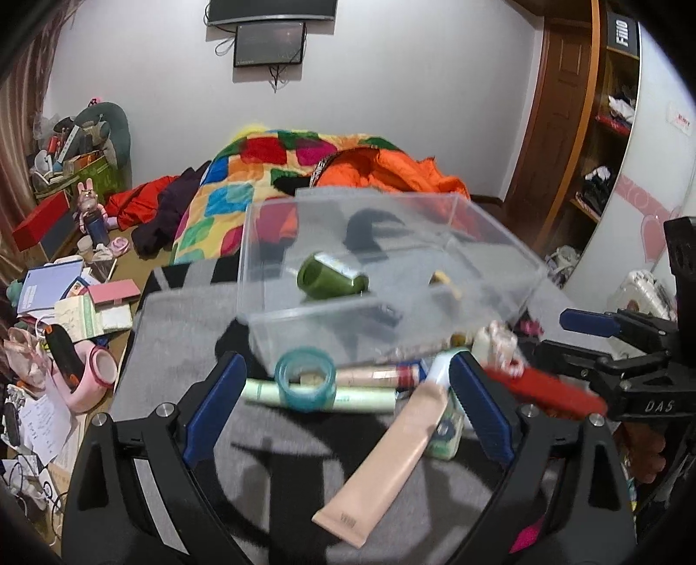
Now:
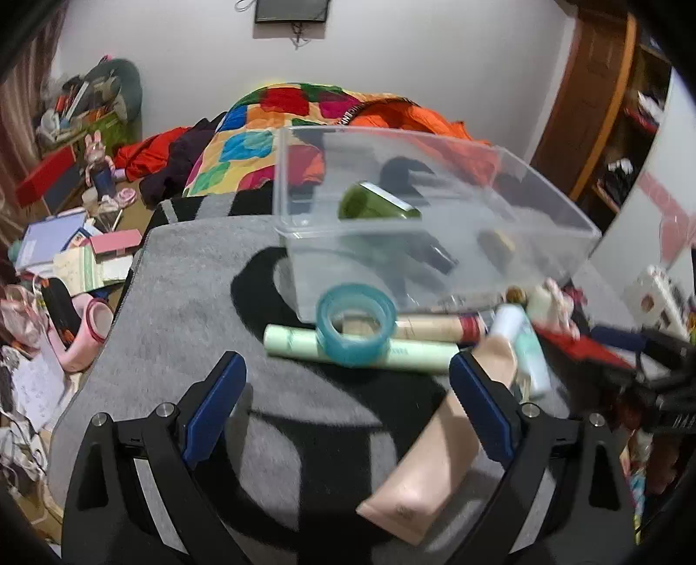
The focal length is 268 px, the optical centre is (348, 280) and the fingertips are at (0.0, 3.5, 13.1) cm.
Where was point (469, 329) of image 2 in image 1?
[404, 377]
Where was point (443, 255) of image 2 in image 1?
[390, 312]
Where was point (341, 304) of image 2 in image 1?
[297, 363]
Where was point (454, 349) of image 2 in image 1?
[393, 393]
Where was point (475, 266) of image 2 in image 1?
[423, 315]
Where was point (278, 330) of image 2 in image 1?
[250, 384]
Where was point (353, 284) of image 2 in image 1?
[304, 349]
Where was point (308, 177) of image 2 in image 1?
[283, 234]
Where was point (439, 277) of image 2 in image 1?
[387, 331]
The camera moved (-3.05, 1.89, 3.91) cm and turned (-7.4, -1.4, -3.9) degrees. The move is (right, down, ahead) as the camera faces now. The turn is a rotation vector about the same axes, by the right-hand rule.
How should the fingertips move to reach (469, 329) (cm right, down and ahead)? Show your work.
In image 1: (404, 377)
Lens distortion: too large to triangulate
Depth ≈ 14.1 cm
Right of the camera ≈ 6.9 cm
Down from the camera ≈ 2.8 cm
Offset = (right, down, depth) − fingertips = (6.9, 2.8, 14.1) − (0.0, 3.5, 13.1) = (6.9, -0.7, 1.0) cm
Between the fingers? no
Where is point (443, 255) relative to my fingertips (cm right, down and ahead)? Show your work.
In image 1: (390, 312)
Lens distortion: too large to triangulate
Depth ≈ 13.8 cm
Right of the camera ≈ 5.1 cm
Down from the camera ≈ -1.4 cm
Offset = (right, down, depth) − fingertips = (5.1, -1.4, 13.8) − (0.0, 3.5, 13.1) = (5.1, -4.9, 0.7) cm
Between the fingers? no
